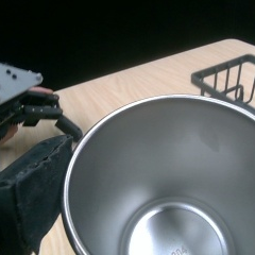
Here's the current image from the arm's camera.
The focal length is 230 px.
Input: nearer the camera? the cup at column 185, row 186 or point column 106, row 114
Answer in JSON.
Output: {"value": "cup at column 185, row 186"}
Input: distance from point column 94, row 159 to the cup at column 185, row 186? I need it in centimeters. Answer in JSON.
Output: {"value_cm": 4.6}
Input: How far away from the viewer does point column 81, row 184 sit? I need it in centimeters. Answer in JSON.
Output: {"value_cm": 8.2}
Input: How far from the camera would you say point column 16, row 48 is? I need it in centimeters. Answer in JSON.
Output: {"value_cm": 82.5}
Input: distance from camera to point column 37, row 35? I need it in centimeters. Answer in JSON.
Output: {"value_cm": 83.0}
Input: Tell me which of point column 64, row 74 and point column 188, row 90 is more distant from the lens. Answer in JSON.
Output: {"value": "point column 64, row 74"}
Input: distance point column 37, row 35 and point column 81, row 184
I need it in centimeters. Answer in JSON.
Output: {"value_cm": 86.9}
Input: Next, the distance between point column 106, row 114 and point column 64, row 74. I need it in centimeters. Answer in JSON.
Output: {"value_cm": 62.9}
